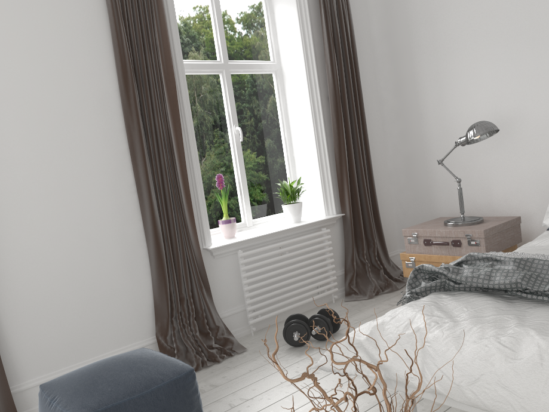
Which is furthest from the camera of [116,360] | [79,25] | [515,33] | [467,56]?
[467,56]

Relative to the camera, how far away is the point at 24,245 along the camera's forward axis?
112 inches

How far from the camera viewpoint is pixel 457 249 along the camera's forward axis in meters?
3.59

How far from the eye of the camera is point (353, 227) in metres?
4.39

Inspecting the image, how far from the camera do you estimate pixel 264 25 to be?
14.4 ft

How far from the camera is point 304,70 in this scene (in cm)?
425

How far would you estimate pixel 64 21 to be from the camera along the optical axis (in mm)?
3021

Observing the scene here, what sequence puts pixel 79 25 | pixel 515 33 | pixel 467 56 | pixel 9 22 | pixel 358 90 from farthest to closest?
pixel 358 90
pixel 467 56
pixel 515 33
pixel 79 25
pixel 9 22

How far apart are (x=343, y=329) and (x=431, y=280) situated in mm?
1309

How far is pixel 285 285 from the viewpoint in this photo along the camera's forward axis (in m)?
4.01

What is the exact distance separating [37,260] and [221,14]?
2327 millimetres

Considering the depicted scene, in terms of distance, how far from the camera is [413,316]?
6.83 feet

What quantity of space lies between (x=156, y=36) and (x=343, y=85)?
1.61 metres

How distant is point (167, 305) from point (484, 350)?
204 cm

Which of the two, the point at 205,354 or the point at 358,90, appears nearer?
the point at 205,354

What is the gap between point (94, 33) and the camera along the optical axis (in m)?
3.13

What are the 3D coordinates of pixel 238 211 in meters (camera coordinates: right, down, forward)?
(-0.29, 0.04, 4.18)

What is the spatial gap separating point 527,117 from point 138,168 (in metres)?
2.72

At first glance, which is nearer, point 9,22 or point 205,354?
point 9,22

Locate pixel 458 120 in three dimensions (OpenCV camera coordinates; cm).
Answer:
(146, -68, 420)

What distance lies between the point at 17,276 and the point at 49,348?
0.44 m

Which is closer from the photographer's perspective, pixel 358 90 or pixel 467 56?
pixel 467 56

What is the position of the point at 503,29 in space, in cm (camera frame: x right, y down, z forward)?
(165, -127, 382)
